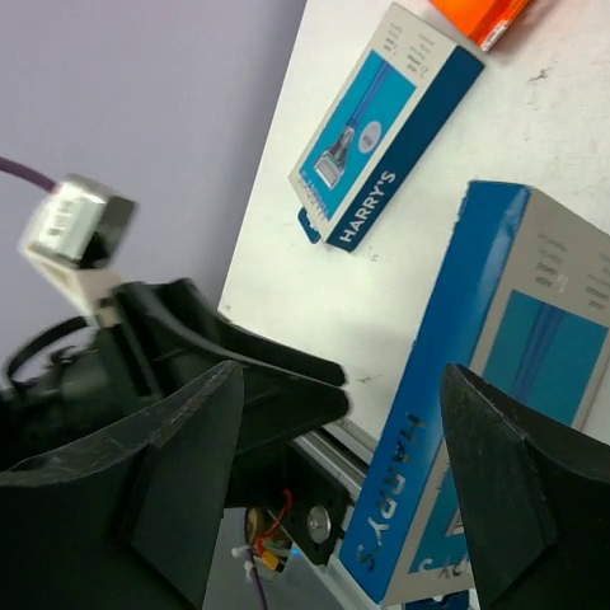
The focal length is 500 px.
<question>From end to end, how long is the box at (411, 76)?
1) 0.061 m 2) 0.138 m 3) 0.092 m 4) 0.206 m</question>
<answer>4</answer>
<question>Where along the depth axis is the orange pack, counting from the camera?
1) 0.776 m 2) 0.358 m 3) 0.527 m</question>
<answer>2</answer>
